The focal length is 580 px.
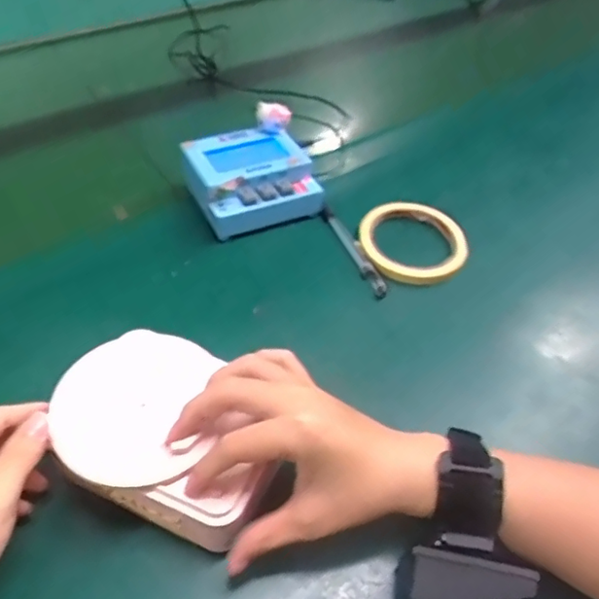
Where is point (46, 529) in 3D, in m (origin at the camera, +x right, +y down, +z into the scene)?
(-0.149, 0.135, 0.341)

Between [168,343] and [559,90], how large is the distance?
55.1 cm

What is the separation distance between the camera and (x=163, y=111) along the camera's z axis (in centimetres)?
73.7

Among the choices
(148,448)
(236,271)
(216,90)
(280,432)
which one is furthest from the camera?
(216,90)

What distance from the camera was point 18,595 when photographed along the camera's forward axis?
0.315m

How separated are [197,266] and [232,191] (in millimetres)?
81

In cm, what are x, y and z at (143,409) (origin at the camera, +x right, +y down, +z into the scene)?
(-9.4, 6.6, 34.8)

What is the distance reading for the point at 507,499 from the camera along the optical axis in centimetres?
31.3

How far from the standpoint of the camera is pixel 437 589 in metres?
0.307

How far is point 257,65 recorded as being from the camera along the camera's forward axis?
1.266 metres

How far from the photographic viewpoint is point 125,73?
30.23 inches

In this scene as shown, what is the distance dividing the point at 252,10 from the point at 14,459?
1.041 meters

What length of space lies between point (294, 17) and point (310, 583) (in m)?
1.080

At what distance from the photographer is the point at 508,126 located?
2.769ft

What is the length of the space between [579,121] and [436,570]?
544 mm

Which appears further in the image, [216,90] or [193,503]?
[216,90]

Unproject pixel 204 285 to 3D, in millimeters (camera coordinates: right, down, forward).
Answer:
(-87, -13, 533)

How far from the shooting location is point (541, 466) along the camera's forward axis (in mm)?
322

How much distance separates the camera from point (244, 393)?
0.314 meters

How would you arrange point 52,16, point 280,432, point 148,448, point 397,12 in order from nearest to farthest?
1. point 280,432
2. point 148,448
3. point 52,16
4. point 397,12

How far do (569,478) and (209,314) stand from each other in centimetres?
32.8

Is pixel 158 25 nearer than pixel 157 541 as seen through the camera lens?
No

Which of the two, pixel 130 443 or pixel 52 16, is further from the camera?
pixel 52 16
